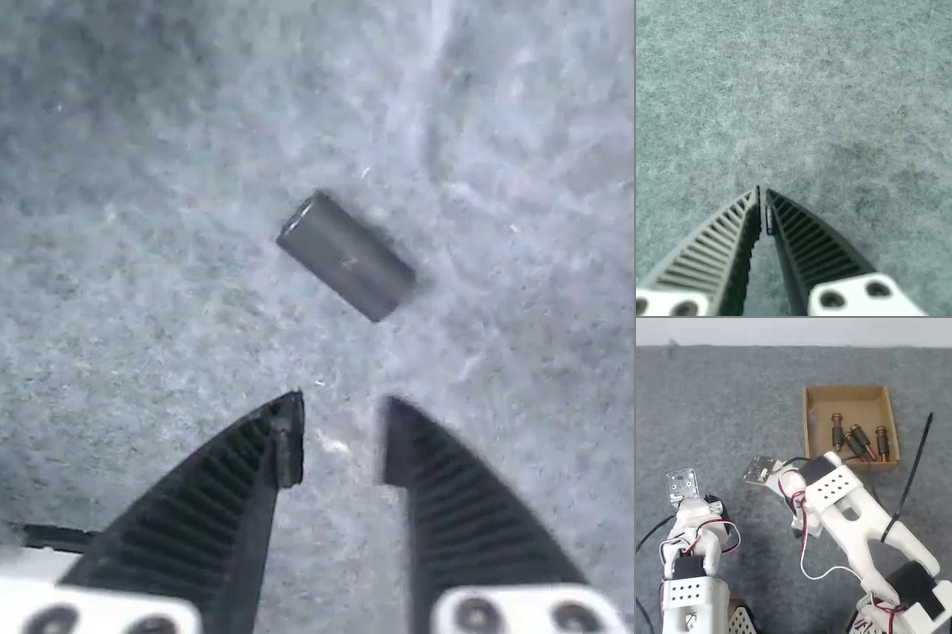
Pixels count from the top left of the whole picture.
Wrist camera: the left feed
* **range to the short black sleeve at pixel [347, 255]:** 168 millimetres
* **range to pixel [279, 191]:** 168 millimetres
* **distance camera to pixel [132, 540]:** 86 millimetres
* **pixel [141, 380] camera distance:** 201 millimetres
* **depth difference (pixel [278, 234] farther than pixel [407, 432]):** 57 millimetres
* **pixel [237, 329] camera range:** 190 millimetres
